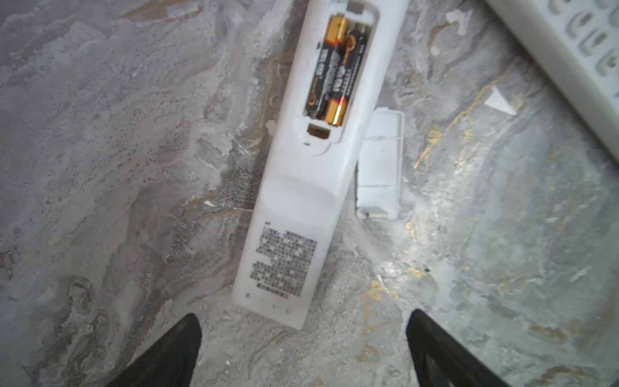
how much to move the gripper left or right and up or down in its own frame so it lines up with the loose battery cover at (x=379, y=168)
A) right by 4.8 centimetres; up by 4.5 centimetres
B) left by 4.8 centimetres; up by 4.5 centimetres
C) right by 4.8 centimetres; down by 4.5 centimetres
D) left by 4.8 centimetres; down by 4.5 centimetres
A
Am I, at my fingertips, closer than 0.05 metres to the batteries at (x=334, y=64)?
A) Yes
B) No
B
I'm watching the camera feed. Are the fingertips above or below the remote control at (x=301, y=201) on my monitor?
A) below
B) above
A
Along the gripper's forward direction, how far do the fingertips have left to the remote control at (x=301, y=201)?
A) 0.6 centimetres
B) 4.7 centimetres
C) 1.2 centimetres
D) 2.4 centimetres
B
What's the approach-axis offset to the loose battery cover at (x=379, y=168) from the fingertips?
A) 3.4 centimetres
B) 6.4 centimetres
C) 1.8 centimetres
B
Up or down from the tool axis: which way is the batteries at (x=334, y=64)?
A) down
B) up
B
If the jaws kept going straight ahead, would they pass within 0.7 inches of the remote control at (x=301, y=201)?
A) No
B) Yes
A
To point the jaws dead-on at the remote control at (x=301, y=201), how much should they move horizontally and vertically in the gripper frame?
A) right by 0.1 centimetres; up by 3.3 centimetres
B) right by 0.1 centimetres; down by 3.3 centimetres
A
